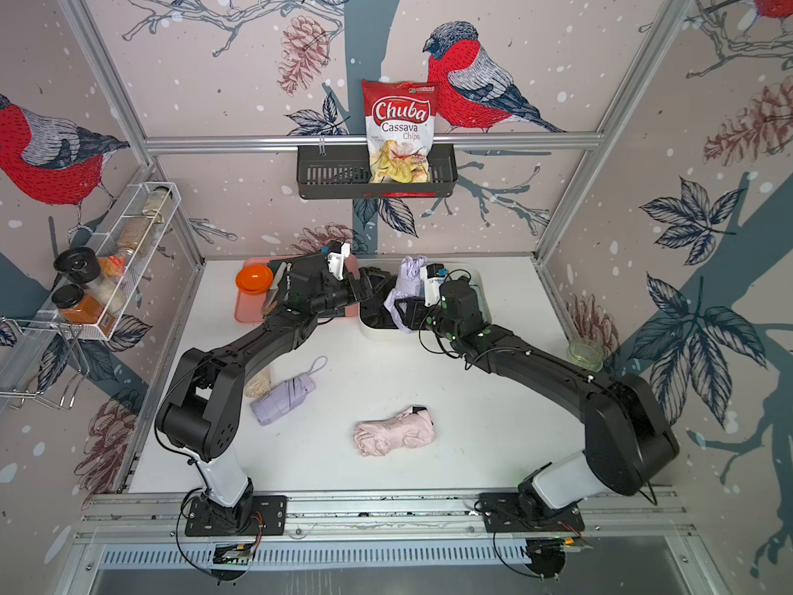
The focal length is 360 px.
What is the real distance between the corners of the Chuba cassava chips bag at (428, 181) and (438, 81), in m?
0.225
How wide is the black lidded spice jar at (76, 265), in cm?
7.0
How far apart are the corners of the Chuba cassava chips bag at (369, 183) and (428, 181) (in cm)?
14.5
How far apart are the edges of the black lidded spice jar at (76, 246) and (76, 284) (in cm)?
7.1
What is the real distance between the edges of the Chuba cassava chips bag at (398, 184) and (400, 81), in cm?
23.3
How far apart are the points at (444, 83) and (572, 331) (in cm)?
80.5
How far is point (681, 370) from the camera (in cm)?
75.2
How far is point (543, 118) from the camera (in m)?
0.937
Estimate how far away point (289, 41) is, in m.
0.803
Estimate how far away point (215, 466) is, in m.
0.538
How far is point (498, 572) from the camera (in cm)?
69.3
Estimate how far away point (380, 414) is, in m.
0.897
